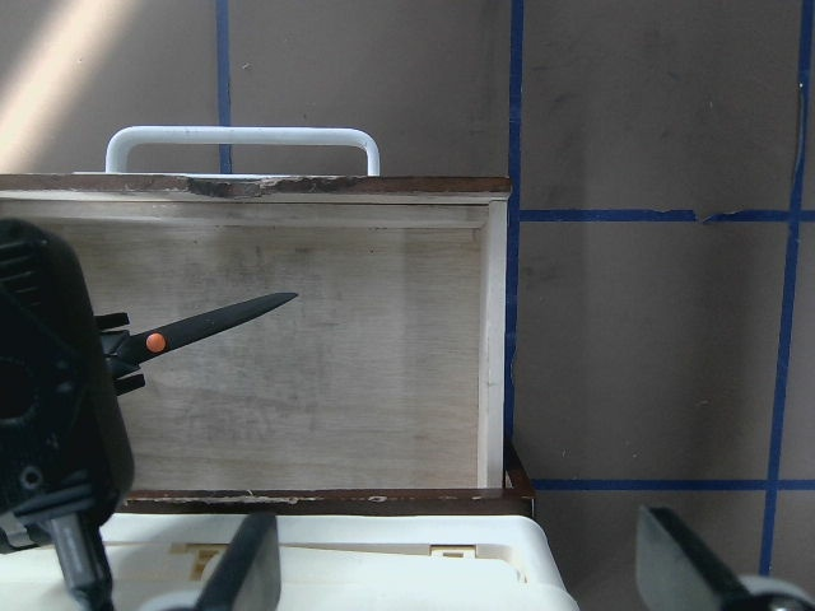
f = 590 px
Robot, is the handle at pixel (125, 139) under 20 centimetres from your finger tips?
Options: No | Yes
No
